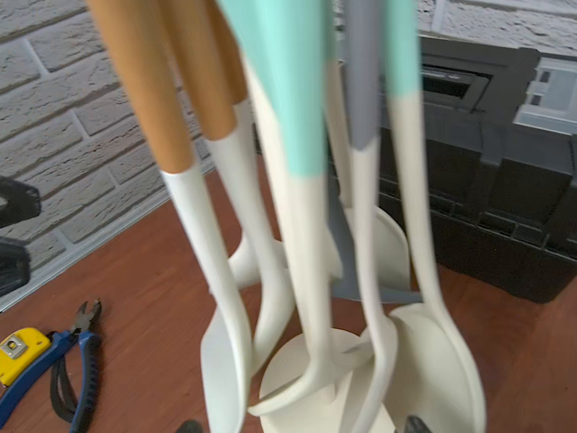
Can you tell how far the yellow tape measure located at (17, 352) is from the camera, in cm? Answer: ~40.6 cm
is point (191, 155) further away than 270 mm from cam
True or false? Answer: false
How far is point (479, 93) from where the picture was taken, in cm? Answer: ~33.6 cm
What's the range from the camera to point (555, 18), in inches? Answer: ~14.4 in
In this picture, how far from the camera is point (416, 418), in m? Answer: ~0.085 m
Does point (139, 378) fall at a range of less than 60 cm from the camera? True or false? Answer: true
